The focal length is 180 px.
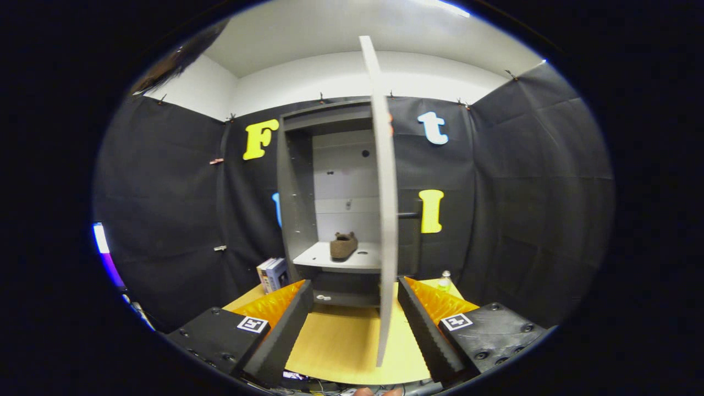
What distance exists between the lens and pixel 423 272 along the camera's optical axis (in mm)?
1119

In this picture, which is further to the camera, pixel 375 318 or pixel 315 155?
pixel 315 155

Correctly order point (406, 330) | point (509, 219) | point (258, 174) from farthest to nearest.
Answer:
point (258, 174)
point (509, 219)
point (406, 330)

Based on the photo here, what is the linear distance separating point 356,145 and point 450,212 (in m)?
0.76

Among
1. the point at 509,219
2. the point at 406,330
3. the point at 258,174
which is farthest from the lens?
the point at 258,174

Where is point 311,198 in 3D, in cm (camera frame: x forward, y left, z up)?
(81.7, 20.7, 3.4)

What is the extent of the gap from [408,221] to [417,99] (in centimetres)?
95.7

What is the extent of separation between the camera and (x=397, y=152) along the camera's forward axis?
1.04 metres

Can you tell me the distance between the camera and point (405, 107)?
1.00 m

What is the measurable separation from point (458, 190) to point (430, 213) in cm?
25.4

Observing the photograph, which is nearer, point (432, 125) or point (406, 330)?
point (406, 330)

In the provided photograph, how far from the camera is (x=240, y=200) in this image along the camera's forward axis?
3.061 ft

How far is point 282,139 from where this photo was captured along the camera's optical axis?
1.869 ft

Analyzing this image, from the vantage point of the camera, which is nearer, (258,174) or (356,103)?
(356,103)

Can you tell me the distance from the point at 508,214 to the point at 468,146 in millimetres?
583

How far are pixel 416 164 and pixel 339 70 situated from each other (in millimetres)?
966

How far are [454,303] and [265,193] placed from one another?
1070 mm

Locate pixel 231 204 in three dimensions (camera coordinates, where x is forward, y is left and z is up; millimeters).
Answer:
(957, 800, 3)

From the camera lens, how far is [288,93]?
38.27 inches

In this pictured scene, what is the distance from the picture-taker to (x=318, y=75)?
37.31 inches

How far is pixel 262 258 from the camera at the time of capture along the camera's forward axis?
995 mm

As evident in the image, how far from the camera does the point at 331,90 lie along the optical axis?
0.96 meters

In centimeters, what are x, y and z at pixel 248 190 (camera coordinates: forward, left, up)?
(95.5, 65.6, 10.6)
